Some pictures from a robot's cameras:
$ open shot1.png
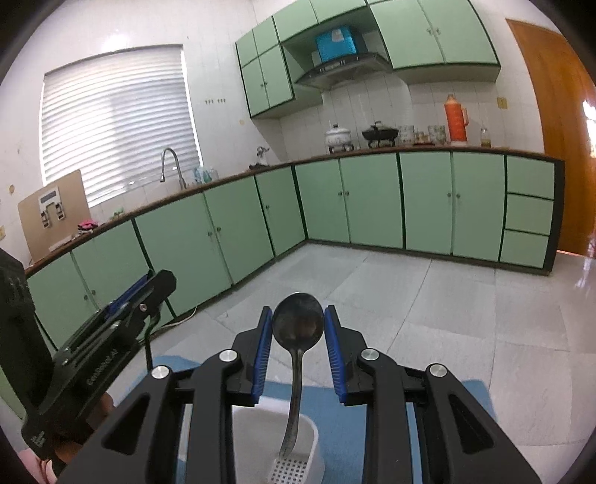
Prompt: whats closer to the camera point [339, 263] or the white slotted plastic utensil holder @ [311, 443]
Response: white slotted plastic utensil holder @ [311, 443]

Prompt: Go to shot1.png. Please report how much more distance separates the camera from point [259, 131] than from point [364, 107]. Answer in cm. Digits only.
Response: 48.3

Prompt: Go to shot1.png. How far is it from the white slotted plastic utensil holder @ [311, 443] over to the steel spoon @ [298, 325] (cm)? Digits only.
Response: 9.6

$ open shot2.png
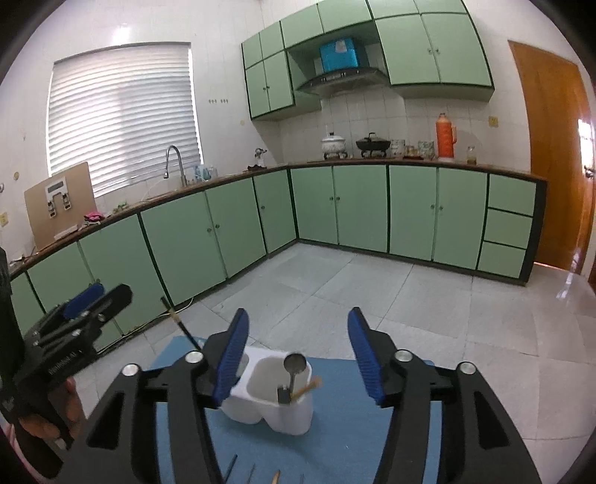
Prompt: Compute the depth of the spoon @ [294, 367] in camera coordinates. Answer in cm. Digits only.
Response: 25.8

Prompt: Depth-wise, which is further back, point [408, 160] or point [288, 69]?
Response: point [288, 69]

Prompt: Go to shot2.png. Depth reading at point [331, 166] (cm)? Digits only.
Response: 175.3

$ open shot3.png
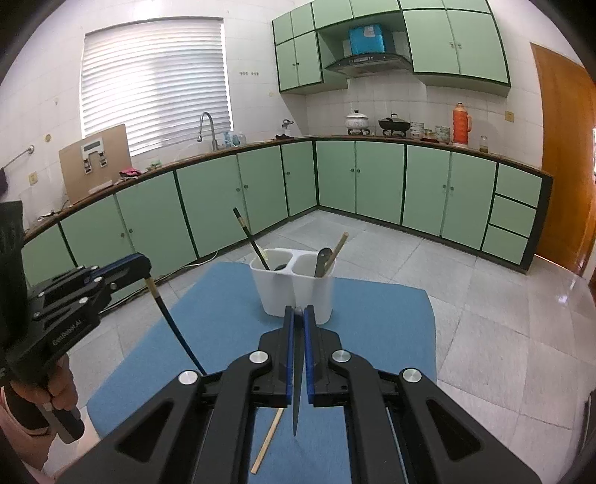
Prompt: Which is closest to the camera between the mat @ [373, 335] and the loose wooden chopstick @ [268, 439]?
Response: loose wooden chopstick

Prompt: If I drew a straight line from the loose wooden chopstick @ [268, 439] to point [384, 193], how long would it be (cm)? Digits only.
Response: 191.4

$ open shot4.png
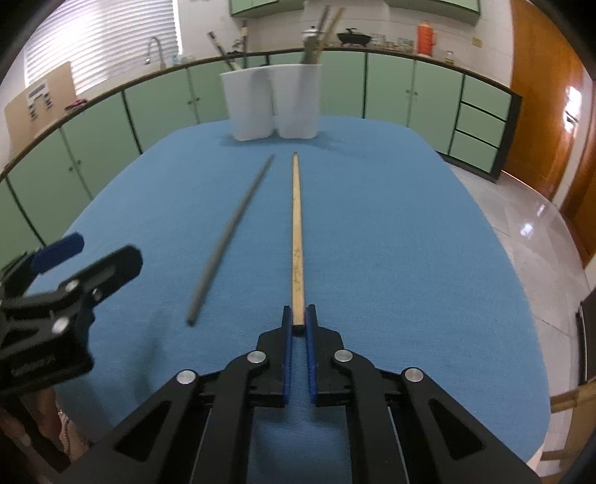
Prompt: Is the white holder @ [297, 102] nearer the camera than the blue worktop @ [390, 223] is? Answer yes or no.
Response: No

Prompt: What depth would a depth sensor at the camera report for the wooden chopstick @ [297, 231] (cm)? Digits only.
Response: 17.5

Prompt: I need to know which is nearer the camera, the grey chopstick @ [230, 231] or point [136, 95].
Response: grey chopstick @ [230, 231]

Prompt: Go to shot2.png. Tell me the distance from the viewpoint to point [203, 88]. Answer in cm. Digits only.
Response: 167.9

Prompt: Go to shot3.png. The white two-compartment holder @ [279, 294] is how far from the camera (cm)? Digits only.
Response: 42.8

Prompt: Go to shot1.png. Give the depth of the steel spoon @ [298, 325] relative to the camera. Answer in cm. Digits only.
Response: 11.2

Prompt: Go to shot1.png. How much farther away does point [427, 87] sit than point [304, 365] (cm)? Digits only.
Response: 37.9

